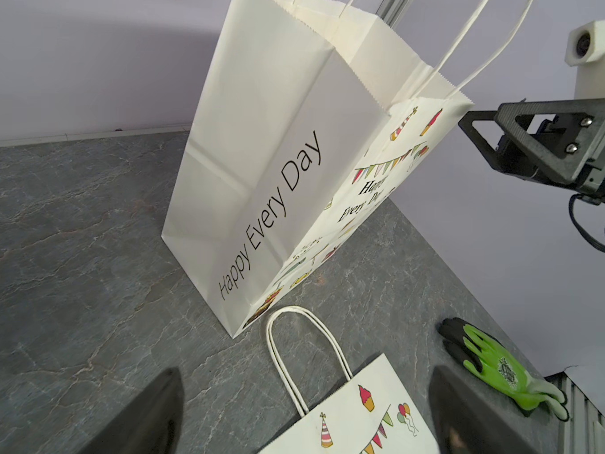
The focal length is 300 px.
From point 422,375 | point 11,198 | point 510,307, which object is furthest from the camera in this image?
point 510,307

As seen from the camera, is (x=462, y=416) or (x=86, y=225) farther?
(x=86, y=225)

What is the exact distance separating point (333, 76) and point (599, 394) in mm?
765

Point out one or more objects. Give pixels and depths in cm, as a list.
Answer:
- bag [286,159]: 21.4 cm

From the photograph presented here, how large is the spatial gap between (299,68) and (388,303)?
1.230 ft

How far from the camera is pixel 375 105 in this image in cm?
16.5

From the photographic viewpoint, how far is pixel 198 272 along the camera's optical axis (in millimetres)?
328

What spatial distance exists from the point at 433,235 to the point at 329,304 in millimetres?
342

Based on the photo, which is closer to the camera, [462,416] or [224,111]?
[462,416]

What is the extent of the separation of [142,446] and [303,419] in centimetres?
27.0

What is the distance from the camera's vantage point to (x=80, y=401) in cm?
24.3

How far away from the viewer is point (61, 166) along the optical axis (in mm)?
341

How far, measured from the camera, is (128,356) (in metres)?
0.274

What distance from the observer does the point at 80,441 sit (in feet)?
0.758

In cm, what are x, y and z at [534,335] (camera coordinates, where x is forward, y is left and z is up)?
(58.4, -44.3, -19.2)

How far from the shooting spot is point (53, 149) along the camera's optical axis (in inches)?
13.67

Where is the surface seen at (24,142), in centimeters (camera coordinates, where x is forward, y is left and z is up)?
(33.8, 32.0, 9.2)

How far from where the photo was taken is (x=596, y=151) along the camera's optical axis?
231 millimetres
